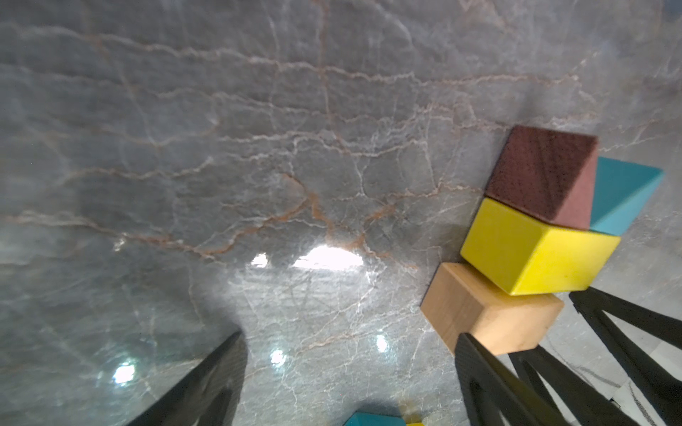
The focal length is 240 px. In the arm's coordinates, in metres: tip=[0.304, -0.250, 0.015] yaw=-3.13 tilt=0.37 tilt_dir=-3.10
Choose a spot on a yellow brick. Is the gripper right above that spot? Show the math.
Yellow brick: pixel (536, 258)
Going straight down, the gripper lands at: (341, 332)
Offset right in the image ≈ 0.063 m
Offset up in the image ≈ 0.036 m
Image right, in the arm's axes = (cos(yaw), sin(yaw)) = (cos(-3.13), sin(-3.13)) = (-1.000, -0.012)
Image up, in the arm's axes = (-sin(yaw), cos(yaw)) = (0.012, -1.000)
Move = offset right * image right + offset up * image up = 0.063 * (-1.000, -0.012) + 0.036 * (0.012, -1.000) = (-0.063, -0.037) m
Goal = tip + move = (0.304, -0.250) + (-0.063, -0.037) = (0.241, -0.287) m
Distance to move = sqrt((-0.063)^2 + (-0.037)^2) = 0.073 m
Lined up (within 0.02 m)? 0.073 >= 0.02, so no
